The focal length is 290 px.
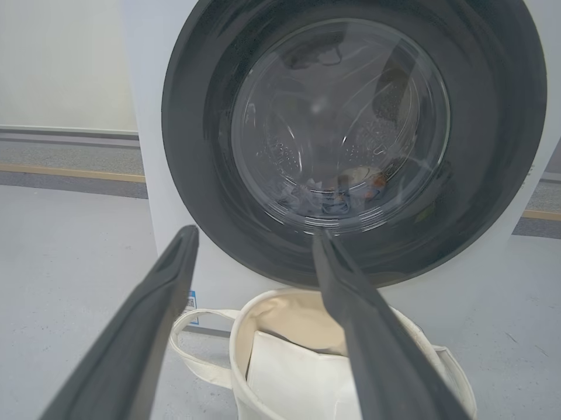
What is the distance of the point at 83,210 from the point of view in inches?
46.08

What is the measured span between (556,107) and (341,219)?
32.1cm

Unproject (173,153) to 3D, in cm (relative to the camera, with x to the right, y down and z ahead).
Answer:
(-15.5, -8.2, 40.8)

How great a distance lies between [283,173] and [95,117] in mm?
1538

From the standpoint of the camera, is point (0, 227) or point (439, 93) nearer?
point (439, 93)

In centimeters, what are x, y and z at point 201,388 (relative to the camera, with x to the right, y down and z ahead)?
(-15.5, 35.0, 55.9)

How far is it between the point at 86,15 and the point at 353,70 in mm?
1506

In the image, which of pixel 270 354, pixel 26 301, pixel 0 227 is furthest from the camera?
pixel 0 227

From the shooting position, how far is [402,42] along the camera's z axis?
0.358m

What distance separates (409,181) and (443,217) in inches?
2.81

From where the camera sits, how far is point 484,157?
0.376m

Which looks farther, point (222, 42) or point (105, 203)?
point (105, 203)

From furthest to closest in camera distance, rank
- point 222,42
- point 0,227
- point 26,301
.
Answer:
point 0,227
point 26,301
point 222,42

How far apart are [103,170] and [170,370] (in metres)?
1.078

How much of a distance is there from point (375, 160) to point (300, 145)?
121 mm

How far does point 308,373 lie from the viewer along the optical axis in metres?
0.532

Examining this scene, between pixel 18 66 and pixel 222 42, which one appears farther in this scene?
pixel 18 66

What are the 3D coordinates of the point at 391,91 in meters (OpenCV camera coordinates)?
(0.150, -0.161, 0.395)

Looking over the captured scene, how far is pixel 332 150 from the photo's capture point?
1.527ft

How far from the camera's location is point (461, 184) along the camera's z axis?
398 millimetres

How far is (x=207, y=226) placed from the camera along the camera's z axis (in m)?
0.465

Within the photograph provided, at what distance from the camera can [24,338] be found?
0.634 metres

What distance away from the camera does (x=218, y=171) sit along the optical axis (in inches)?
17.29
